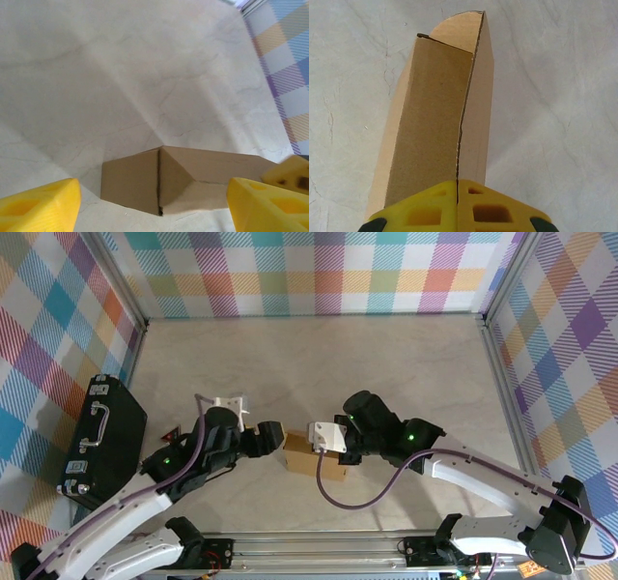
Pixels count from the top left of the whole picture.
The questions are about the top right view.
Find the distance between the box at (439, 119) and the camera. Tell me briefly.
Somewhere near 5 inches.

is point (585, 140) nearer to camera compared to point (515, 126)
no

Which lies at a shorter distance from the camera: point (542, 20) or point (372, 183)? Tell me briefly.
Point (372, 183), it seems.

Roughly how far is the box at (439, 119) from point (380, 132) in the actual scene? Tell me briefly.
Roughly 6 inches.

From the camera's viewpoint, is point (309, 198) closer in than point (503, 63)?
yes

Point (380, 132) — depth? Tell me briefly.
10 inches from the camera.

